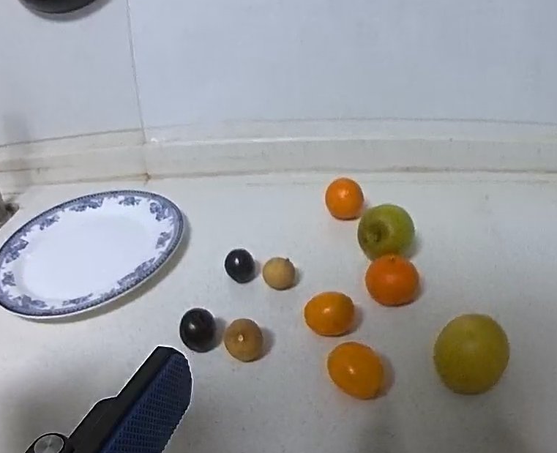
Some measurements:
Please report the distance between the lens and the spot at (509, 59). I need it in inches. 17.8in
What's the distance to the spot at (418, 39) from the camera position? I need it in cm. 46.1cm
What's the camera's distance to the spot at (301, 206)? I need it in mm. 482mm
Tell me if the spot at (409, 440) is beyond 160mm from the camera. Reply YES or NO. YES
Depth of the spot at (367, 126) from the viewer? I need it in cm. 52.4cm
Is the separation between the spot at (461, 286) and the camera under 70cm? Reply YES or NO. YES
